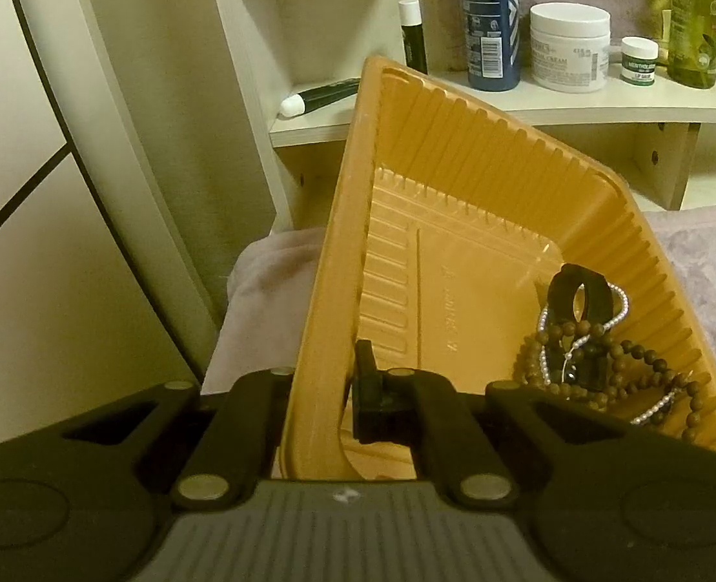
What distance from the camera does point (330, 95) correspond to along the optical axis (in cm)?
32.5

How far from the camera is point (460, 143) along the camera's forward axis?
0.29 m

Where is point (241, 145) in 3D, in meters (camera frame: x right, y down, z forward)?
(-0.105, -0.129, 0.406)

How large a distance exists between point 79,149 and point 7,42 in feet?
0.43

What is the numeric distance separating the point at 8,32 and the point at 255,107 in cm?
23.5

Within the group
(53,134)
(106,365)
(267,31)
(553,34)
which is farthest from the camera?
(106,365)

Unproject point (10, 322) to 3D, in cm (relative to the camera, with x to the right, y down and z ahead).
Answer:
(-27.2, 3.3, 30.5)

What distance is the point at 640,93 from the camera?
287 mm

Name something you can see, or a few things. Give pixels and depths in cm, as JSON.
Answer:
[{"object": "white shelf", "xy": [616, 100], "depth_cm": 28.2}, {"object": "orange plastic tray", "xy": [461, 185], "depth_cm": 30.1}]

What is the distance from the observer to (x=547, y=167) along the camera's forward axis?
0.29 meters

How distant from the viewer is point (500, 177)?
299mm

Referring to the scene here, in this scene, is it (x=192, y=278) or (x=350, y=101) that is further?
(x=192, y=278)

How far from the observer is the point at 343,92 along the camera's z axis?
13.01 inches

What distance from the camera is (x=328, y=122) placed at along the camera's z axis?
306mm

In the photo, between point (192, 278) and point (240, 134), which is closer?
point (240, 134)

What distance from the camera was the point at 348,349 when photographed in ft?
0.40

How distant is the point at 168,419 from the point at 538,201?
29.2cm

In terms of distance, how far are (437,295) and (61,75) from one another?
36.7cm
